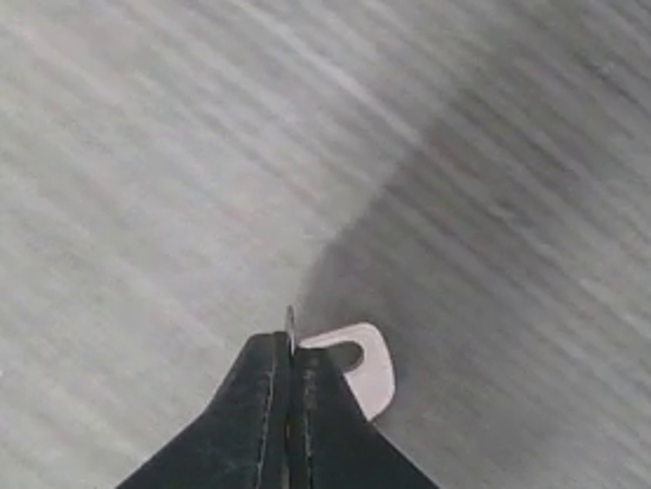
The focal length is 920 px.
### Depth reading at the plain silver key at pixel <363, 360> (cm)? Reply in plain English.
It's roughly 16.9 cm from the lens.

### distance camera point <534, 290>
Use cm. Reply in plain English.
It's roughly 16.1 cm from the lens.

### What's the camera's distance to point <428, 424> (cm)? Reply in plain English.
Its depth is about 17.0 cm.

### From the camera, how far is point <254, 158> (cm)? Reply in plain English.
That's 16.3 cm.

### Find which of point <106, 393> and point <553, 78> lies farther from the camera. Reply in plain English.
Looks like point <106, 393>.

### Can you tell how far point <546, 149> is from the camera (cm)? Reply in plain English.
15.5 cm from the camera.

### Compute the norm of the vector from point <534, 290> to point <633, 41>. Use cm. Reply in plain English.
I get 4.4 cm.

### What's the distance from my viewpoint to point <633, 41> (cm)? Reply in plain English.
Looks like 14.9 cm.

